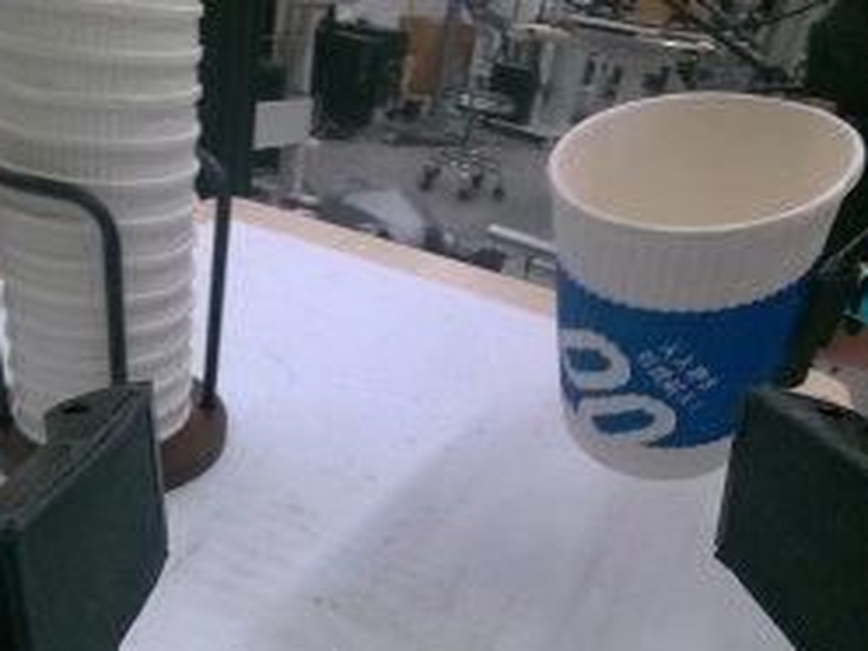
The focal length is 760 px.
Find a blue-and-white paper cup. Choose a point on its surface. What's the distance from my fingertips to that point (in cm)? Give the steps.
Where the fingertips would meet: at (439, 469), depth: about 11.4 cm
Blue-and-white paper cup: at (701, 180), depth: about 21.2 cm
Ahead = object depth - fingertip depth = 21.2 - 11.4 = 9.8 cm
Right of the fingertips: about 8.2 cm
Down from the fingertips: about -7.5 cm
Straight-line distance = sqrt(ahead^2 + right^2 + down^2) = sqrt(9.8^2 + 8.2^2 + (-7.5)^2) = 14.8 cm
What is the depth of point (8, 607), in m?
0.069
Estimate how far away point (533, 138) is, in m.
4.555
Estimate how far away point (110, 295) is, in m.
0.276
